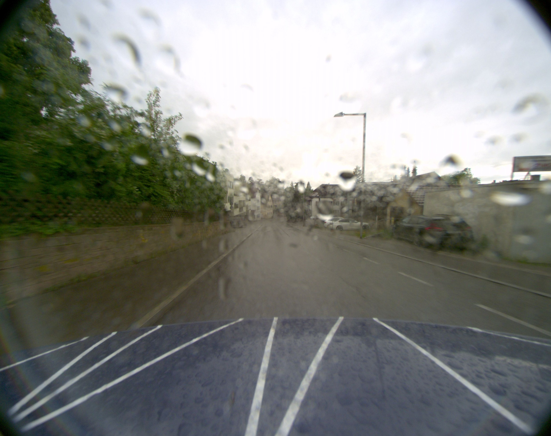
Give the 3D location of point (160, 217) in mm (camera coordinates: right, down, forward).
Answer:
(-4627, -109, 7723)

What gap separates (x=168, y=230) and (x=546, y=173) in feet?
47.4

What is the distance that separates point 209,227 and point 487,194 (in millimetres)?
14517

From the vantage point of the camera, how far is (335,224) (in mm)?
21860

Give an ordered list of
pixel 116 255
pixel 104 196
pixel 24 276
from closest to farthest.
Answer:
pixel 24 276
pixel 116 255
pixel 104 196

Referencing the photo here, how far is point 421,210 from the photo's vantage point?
1285 cm

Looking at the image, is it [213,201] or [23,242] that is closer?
[23,242]

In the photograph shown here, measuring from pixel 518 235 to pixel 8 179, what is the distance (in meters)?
13.9

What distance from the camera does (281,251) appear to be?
9.48 m

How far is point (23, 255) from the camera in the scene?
133 inches

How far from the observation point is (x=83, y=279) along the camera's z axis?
4.37m

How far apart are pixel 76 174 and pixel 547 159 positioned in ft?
48.2

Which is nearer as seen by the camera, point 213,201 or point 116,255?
point 116,255

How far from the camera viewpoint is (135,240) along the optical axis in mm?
6119

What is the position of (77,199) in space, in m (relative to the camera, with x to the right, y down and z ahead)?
(-5.21, -0.55, 5.07)

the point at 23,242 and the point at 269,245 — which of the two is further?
the point at 269,245

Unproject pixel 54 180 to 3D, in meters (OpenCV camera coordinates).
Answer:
(-5.58, -1.00, 4.86)

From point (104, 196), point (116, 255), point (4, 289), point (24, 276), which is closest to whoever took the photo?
point (4, 289)

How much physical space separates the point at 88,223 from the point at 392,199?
18.8 metres

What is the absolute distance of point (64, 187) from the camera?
495 cm

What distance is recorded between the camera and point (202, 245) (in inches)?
439

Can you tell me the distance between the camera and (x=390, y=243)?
1094 centimetres

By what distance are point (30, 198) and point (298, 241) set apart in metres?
11.9
